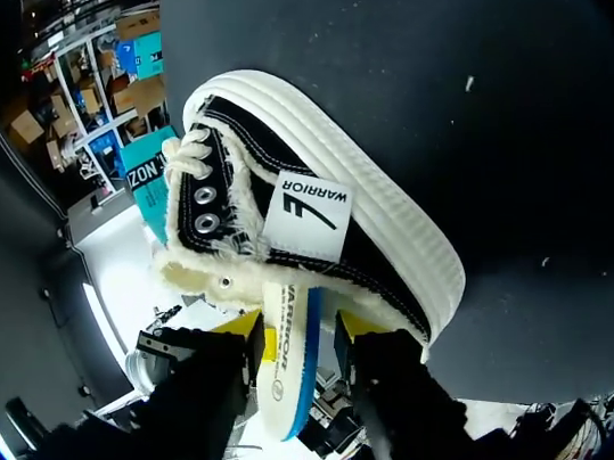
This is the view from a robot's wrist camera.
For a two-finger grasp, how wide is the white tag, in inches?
Looks like 1.5 inches.
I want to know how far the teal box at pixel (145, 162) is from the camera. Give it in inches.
Estimated at 17.1 inches.
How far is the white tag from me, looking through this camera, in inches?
4.3 inches, roughly.
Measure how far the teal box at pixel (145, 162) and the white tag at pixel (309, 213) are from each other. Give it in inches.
Approximately 18.9 inches.
